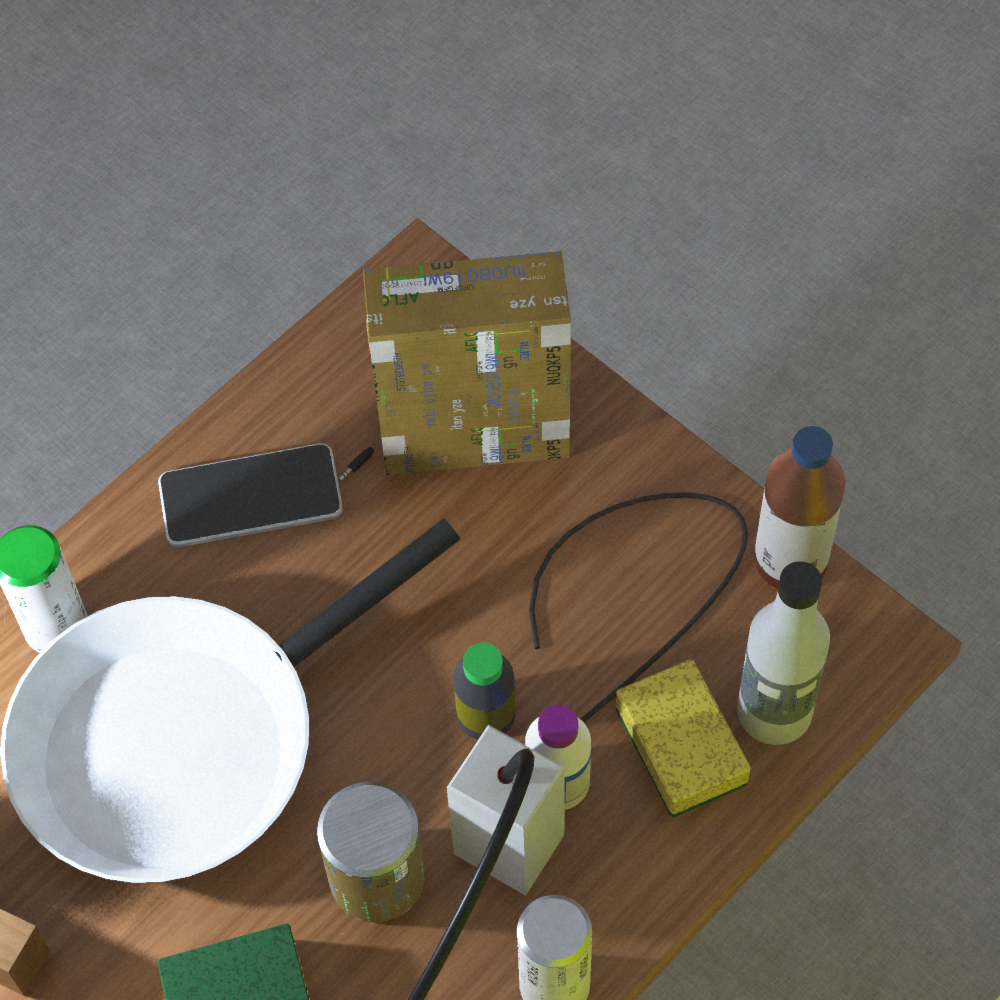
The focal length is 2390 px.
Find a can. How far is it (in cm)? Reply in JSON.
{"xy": [554, 950], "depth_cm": 167.1}
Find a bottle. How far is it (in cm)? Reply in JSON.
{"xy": [564, 748], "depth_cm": 178.1}
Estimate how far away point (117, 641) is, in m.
1.920
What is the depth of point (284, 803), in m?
1.823
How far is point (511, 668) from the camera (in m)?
1.843
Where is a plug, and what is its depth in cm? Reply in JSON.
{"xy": [358, 462], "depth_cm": 200.7}
